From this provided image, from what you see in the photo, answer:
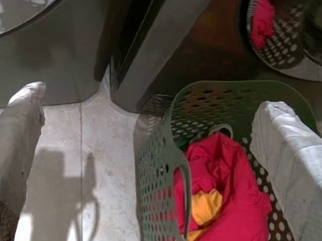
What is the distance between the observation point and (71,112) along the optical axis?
86.0 centimetres

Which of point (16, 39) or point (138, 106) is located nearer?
point (16, 39)

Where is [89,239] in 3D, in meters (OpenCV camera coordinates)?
(-0.165, 0.271, 0.775)

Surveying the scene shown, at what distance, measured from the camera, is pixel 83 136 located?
0.850 m

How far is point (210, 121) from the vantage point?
0.779 m

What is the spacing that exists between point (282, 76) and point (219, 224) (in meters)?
0.313

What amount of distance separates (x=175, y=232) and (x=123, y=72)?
13.05 inches

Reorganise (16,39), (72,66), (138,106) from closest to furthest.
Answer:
(16,39)
(72,66)
(138,106)

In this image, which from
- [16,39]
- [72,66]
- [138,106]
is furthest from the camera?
[138,106]

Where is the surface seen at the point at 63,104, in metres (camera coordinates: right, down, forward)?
(-0.249, -0.043, 0.854)

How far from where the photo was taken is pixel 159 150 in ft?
2.050

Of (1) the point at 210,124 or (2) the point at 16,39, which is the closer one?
(2) the point at 16,39

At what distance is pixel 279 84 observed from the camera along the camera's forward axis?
0.671 meters

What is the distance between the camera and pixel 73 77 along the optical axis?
714 mm

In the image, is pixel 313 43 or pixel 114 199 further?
pixel 114 199

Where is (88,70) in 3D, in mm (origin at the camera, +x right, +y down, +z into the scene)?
(-154, -105, 706)

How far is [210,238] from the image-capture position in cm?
69.1

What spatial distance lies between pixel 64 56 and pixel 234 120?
38.8 centimetres

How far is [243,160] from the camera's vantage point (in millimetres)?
728

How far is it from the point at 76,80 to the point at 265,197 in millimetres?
461

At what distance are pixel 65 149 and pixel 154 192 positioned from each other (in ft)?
0.892

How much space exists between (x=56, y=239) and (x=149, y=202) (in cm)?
23.1

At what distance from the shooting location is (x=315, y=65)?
2.211 ft
